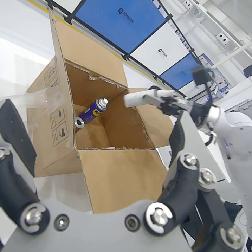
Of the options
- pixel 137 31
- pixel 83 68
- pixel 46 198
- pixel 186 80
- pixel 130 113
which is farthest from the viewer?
pixel 186 80

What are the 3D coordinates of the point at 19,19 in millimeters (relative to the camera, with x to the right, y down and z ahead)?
(-1109, -1125, 1468)

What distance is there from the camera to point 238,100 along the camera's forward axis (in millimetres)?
5307

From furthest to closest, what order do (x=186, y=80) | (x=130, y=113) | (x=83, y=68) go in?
(x=186, y=80)
(x=130, y=113)
(x=83, y=68)

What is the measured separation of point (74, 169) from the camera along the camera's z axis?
1.353ft

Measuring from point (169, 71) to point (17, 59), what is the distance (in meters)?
4.346

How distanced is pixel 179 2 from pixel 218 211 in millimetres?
6947

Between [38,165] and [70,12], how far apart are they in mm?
2643

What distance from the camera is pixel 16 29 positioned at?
137.0 cm

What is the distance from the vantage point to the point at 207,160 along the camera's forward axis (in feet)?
0.326

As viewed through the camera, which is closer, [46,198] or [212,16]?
[46,198]

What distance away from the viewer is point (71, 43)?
1.393 ft

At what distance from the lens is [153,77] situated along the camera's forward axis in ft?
14.593

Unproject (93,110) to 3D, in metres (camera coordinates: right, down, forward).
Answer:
(-0.098, -0.047, 0.518)

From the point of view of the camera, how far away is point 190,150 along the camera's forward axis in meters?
0.100

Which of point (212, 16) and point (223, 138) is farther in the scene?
point (212, 16)

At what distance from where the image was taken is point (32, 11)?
5.535 feet

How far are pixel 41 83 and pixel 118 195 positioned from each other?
305 millimetres

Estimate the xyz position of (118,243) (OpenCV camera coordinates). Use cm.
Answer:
(-0.2, 3.9, 6.0)

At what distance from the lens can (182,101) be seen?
458 millimetres

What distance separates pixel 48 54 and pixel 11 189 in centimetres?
185.7

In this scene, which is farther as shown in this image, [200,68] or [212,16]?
[212,16]

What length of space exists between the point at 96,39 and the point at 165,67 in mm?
2141
